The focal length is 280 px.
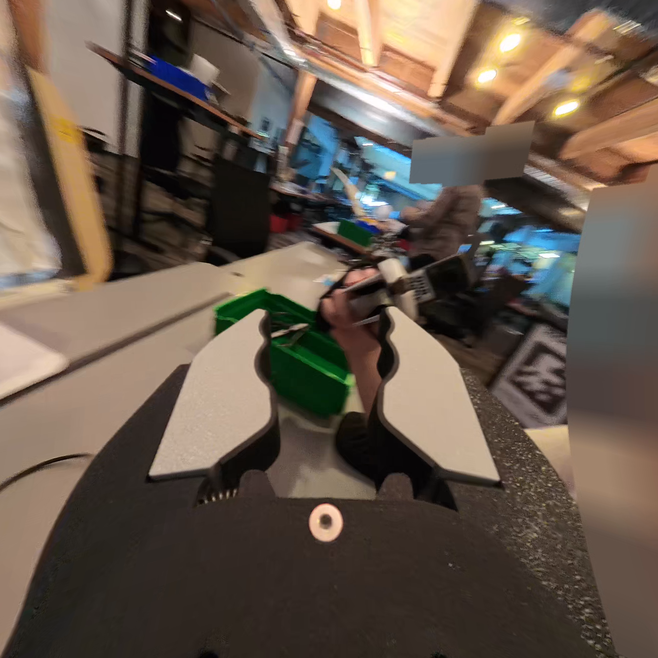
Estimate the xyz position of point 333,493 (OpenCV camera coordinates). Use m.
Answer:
(0.006, 0.240, 0.403)

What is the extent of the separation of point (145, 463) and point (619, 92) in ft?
19.064

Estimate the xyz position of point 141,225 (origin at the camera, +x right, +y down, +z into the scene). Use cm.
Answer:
(-159.0, -87.6, 234.0)

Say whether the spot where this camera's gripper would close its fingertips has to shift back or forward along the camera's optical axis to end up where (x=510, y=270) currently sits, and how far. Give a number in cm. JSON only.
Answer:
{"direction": "forward", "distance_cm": 478.8}

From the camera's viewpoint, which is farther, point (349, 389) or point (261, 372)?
point (349, 389)

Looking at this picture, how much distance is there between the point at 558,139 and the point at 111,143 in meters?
7.309

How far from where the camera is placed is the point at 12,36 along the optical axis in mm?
261

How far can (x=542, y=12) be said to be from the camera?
1809mm

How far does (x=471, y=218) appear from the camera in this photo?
1.853 m

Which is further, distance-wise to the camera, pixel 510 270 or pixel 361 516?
pixel 510 270

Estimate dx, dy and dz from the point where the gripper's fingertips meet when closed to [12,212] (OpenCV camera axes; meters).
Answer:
(-0.323, -0.111, 0.139)

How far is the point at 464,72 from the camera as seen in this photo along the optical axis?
4.405 m

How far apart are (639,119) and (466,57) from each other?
2379 mm

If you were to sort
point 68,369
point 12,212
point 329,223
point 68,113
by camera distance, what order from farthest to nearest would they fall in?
point 329,223 → point 68,369 → point 68,113 → point 12,212

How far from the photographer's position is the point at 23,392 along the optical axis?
0.346m

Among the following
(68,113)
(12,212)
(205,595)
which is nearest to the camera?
(205,595)

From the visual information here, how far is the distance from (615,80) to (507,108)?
1447mm

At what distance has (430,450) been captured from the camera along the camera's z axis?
0.066 m

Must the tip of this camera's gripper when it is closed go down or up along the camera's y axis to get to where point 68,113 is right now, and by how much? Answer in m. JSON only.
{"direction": "up", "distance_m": 0.243}

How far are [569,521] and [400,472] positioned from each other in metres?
0.033

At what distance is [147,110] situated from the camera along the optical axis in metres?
1.969

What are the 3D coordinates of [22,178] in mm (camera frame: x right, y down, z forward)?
(-319, -156, 287)

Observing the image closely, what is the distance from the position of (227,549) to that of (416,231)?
2162 mm

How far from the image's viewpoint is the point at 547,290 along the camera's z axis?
497.1 centimetres

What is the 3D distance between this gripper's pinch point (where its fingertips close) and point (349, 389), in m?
0.351

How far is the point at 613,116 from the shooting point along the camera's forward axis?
3.862m

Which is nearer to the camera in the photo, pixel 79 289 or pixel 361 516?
pixel 361 516
